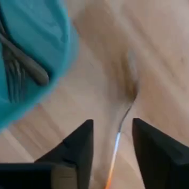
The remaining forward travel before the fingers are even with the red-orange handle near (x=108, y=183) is 0.055 m.
